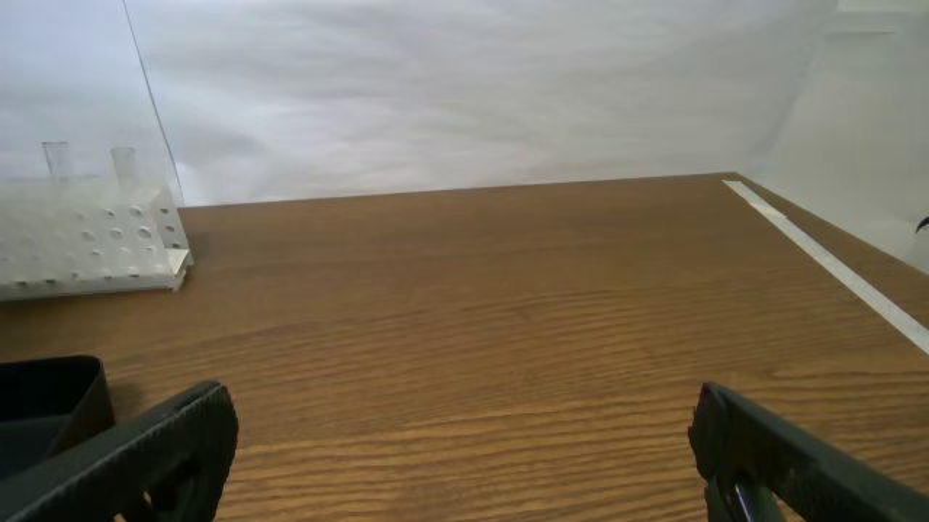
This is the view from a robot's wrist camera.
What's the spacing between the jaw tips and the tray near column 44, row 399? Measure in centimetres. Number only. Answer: 34.0
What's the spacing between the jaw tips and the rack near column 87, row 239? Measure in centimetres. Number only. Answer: 44.4
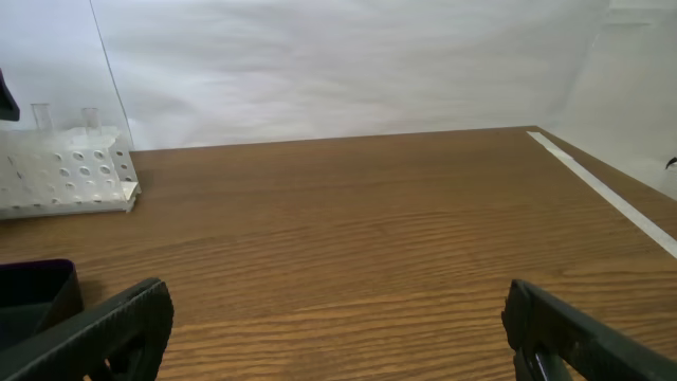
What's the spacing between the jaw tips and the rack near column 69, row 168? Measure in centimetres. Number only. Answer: 43.7
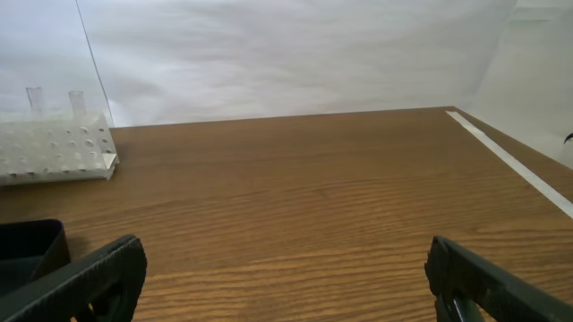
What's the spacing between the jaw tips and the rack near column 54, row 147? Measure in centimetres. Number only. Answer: 44.3
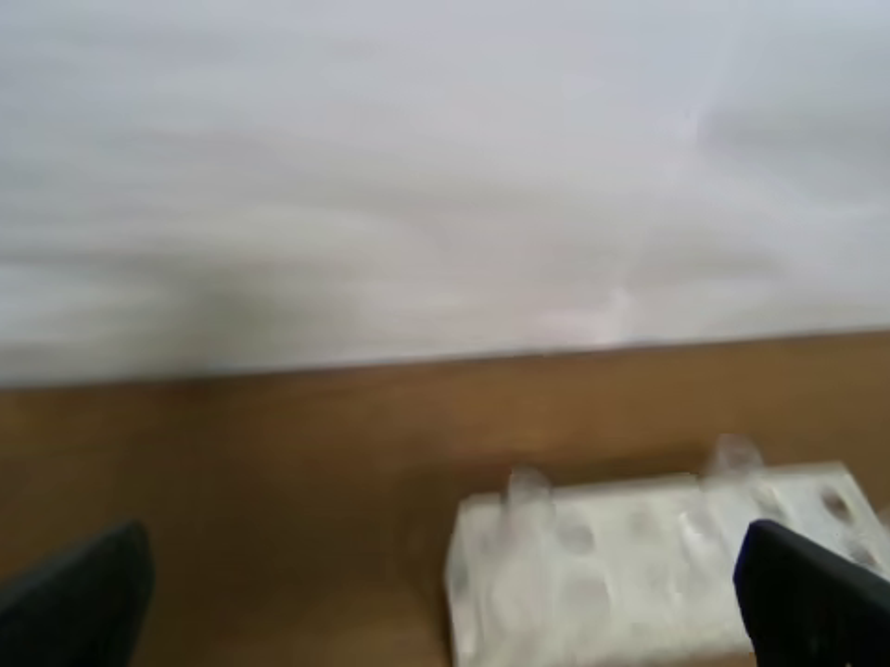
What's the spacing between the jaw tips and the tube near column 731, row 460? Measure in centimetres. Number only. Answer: 33.0
